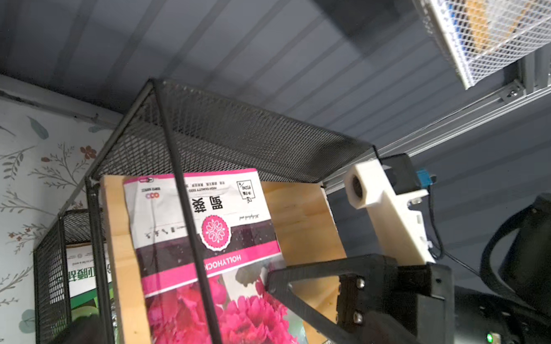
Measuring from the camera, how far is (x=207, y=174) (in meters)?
0.22

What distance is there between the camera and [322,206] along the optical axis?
1.221 ft

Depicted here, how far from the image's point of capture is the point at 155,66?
35.0cm

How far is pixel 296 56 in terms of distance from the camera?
0.41 meters

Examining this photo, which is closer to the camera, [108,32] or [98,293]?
[98,293]

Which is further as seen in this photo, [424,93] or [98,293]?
[424,93]

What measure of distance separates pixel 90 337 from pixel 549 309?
25.9 centimetres

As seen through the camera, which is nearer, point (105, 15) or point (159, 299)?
point (159, 299)

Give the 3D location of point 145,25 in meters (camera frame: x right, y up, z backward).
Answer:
(-0.149, 0.158, -0.298)

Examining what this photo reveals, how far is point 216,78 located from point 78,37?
177 mm

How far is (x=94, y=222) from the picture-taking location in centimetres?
15.4

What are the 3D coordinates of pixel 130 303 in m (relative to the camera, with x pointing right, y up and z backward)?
(-0.081, -0.069, -0.145)

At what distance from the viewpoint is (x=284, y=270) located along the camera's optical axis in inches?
8.29

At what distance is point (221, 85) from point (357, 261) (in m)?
0.31

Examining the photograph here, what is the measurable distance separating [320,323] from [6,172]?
12.70 inches

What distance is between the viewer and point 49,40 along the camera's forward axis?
0.28 m

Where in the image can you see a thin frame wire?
(194, 244)

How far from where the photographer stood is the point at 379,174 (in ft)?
0.78
